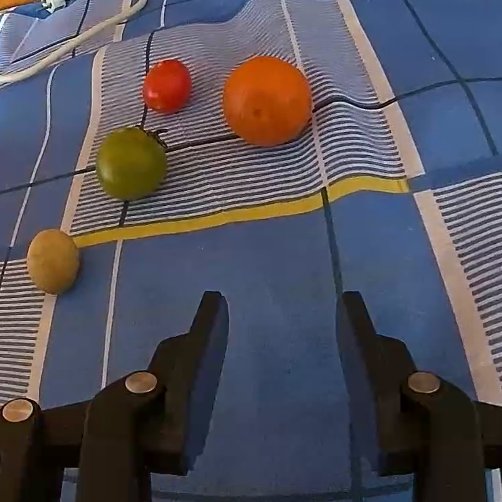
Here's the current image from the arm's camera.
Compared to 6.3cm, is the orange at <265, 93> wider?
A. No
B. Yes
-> A
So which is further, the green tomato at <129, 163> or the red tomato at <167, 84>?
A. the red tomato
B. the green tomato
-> A
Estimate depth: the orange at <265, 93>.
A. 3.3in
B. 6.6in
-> B
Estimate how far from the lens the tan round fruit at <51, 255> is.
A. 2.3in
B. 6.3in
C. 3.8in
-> B
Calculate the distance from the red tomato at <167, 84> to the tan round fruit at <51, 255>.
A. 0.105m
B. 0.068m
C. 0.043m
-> A
